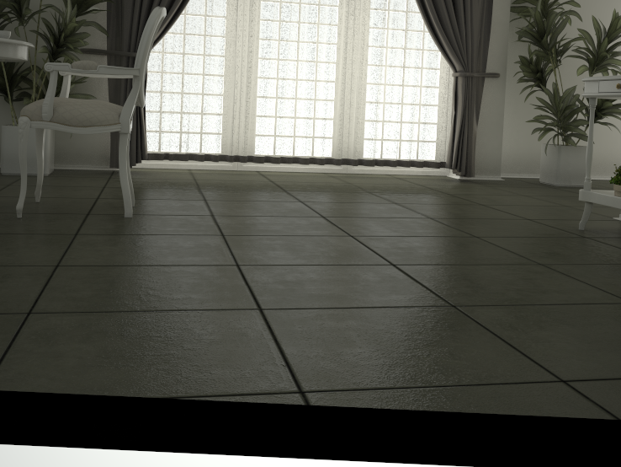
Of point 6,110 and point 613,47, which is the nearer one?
point 6,110

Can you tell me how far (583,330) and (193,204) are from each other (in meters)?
2.65

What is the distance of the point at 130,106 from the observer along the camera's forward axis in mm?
3615

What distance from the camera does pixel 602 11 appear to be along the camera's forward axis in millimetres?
7062

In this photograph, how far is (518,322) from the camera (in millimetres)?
2121

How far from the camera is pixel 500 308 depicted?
226 centimetres

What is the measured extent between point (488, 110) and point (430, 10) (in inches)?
44.6

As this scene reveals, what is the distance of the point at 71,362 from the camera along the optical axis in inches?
65.5

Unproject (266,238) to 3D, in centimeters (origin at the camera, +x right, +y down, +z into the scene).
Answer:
(-19, 2, 326)

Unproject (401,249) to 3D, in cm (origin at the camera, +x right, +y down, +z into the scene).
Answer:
(39, 6, 316)

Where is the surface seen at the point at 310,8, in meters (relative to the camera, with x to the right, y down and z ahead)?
(-0.01, -1.89, 6.10)

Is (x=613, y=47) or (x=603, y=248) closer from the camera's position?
(x=603, y=248)

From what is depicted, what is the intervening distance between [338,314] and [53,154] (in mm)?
4153

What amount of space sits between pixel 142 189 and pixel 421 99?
109 inches

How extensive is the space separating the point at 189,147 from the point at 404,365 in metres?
4.70

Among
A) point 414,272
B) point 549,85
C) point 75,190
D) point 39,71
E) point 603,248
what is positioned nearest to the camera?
point 414,272

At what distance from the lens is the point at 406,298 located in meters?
2.33

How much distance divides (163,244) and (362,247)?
2.69ft

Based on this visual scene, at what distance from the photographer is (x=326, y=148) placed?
6.41 meters

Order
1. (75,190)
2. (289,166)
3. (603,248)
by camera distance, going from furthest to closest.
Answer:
1. (289,166)
2. (75,190)
3. (603,248)

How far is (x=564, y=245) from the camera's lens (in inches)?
134

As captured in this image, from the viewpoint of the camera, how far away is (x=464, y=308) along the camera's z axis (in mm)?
2252

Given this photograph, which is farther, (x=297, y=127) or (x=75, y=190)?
(x=297, y=127)
